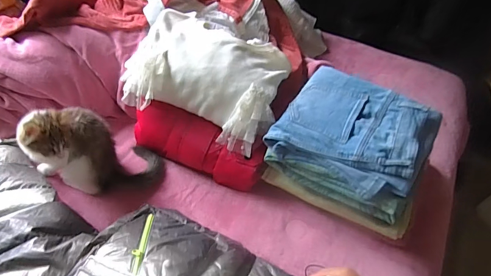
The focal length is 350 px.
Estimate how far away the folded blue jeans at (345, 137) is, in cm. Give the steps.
Opposite edges: (283, 112), (419, 173)
Actual size ≈ 28.9 cm
Size in pixels = √((419 - 283)² + (173 - 112)²) = 149 px
Depth = focal length · actual size / size in pixels = 350 · 28.9 / 149 = 67.9 cm
